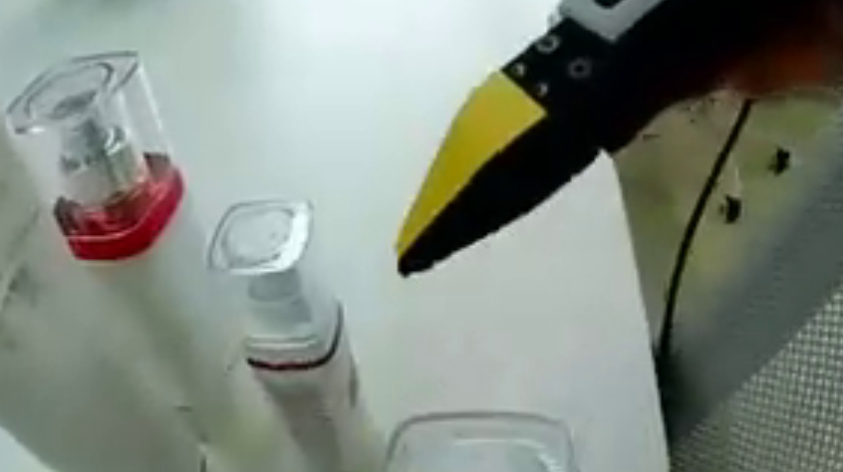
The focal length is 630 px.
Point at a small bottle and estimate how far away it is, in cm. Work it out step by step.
Position in the image: (294, 339)
Endpoints: (245, 355), (345, 323)
Span in the image = √((345 - 245)² + (355 - 323)²) = 105 px
Real span ≈ 3.2 cm
Depth = focal length × real span / span in the image = 630 × 3.2 / 105 = 19.2 cm
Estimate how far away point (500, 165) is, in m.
0.14
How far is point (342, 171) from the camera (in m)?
0.39
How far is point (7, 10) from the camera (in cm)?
78.9
